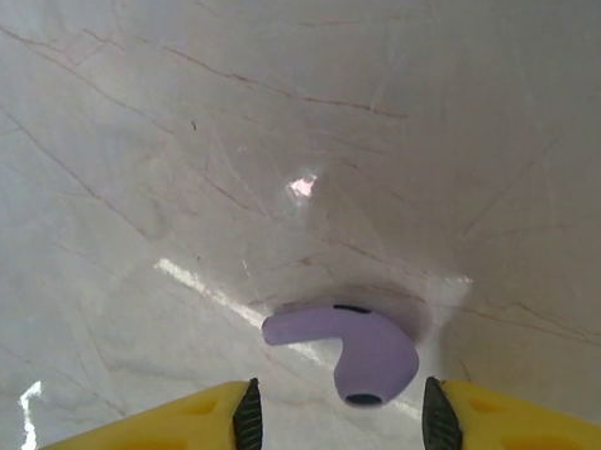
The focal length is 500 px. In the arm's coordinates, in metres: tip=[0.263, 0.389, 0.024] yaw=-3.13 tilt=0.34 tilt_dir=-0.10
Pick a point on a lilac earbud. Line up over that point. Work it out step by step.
Lilac earbud: at (377, 365)
Going straight down, the gripper lands at: (358, 368)
Error right in the image ~ 0.007 m
Error up in the image ~ 0.011 m
Image right, in the arm's axes = (cos(yaw), sin(yaw)) = (cos(-3.13), sin(-3.13)) = (-1.000, -0.012)
Image up, in the arm's axes = (-sin(yaw), cos(yaw)) = (0.012, -1.000)
Move = error right * image right + error up * image up = 0.007 * (-1.000, -0.012) + 0.011 * (0.012, -1.000) = (-0.007, -0.011) m
Goal = tip + move = (0.263, 0.389) + (-0.007, -0.011) = (0.256, 0.378) m
Distance to move = sqrt((-0.007)**2 + (-0.011)**2) = 0.013 m
Lined up already (within 0.02 m)? 0.013 < 0.02, so yes
